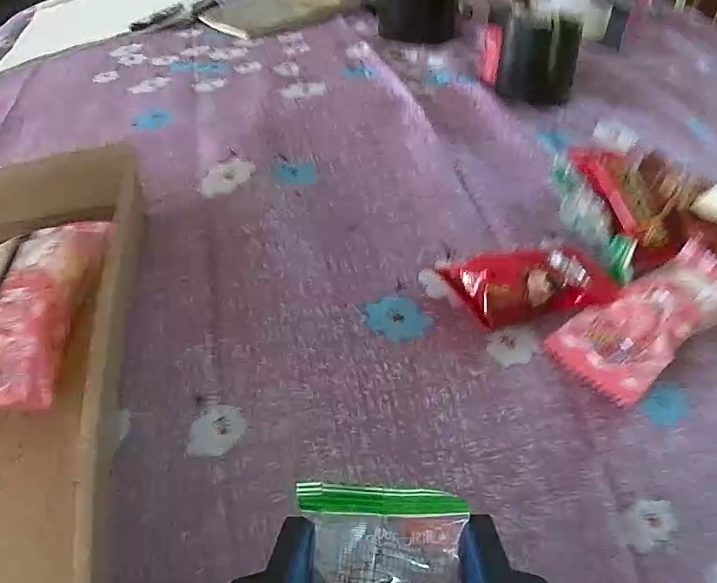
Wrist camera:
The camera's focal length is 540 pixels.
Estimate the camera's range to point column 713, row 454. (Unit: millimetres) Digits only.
139
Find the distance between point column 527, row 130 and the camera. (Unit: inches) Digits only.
10.1
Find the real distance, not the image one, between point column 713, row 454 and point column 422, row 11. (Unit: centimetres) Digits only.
31.3
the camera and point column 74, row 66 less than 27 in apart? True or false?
True
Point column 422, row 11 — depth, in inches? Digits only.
12.8
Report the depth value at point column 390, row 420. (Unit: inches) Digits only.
5.7
